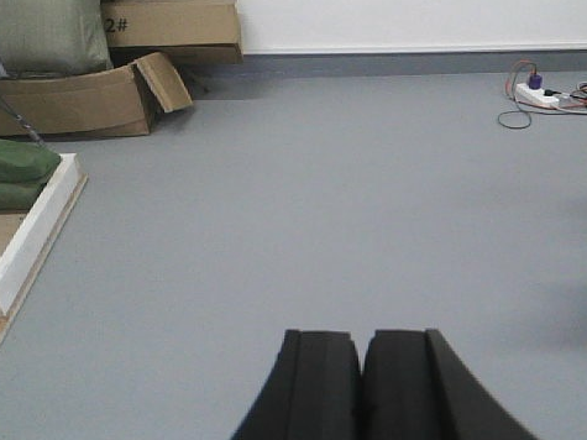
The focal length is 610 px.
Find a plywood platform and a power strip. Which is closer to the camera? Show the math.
Plywood platform: at (11, 263), depth ≈ 147.0 cm
Power strip: at (533, 97), depth ≈ 254.9 cm
Depths: 147.0 < 254.9
Closer to the camera: plywood platform
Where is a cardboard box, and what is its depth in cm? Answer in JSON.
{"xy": [195, 29], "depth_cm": 232.2}
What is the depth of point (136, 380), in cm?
128.6
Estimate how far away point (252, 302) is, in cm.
149.6
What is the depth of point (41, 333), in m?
1.398
